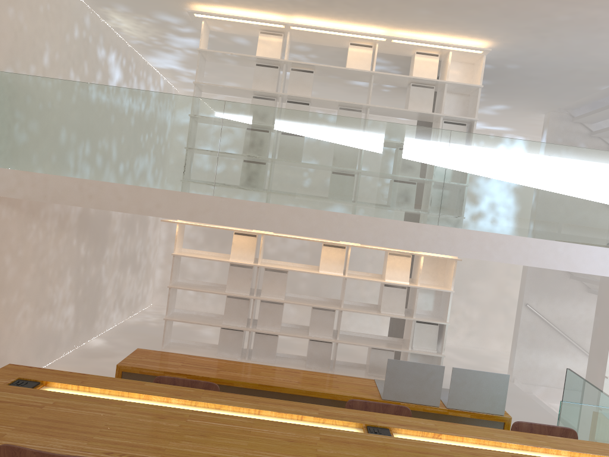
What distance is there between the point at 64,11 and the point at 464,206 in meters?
4.20

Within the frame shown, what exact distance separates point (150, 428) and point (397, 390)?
2.75m

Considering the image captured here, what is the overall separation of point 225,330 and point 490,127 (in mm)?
6089

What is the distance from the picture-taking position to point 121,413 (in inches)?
75.8

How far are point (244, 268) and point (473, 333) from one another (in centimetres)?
567

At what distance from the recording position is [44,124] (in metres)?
4.23

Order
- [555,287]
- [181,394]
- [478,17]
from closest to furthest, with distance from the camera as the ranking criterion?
[181,394], [478,17], [555,287]

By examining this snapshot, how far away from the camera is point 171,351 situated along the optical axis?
5346 millimetres

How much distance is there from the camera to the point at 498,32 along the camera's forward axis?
4.85 m

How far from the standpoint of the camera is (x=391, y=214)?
4.22 meters

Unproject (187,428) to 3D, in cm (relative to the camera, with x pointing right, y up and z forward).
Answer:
(-41, -71, 187)

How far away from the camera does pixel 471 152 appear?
4.21 m

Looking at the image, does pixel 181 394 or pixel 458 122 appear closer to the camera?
pixel 181 394

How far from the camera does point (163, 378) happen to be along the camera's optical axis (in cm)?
304

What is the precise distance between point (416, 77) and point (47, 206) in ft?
12.8

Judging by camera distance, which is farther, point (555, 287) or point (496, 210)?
point (555, 287)

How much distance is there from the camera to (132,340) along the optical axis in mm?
7156

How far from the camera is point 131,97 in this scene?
4.22 m

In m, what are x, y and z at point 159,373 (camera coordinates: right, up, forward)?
(-1.16, -1.16, 4.22)

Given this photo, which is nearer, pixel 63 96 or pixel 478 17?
pixel 63 96

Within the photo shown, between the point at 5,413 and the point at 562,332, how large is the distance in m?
7.42

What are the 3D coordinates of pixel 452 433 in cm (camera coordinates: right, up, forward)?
(60, -84, 215)

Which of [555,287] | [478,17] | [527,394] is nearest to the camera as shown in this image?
[478,17]
